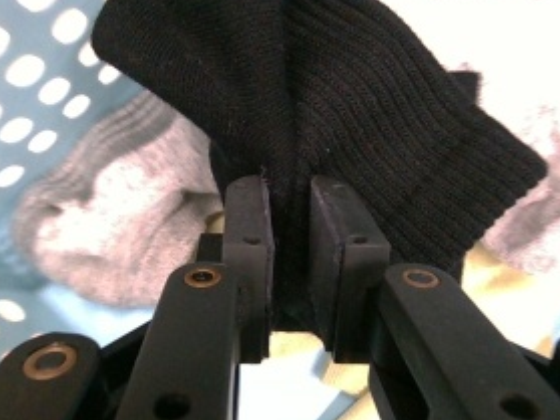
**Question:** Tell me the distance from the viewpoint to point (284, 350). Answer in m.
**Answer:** 0.148

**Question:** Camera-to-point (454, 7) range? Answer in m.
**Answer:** 0.147

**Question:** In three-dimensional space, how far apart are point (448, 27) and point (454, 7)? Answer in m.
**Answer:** 0.007

